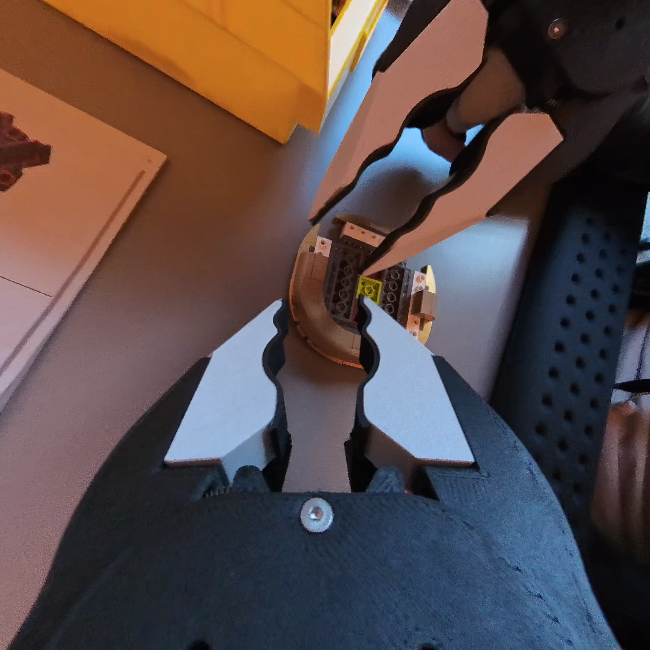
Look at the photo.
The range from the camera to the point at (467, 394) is 7.9 cm.
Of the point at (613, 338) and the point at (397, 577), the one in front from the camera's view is the point at (397, 577).
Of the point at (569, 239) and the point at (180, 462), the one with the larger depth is the point at (569, 239).
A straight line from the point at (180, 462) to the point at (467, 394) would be 7.7 cm long.
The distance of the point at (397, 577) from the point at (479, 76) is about 19.4 cm.
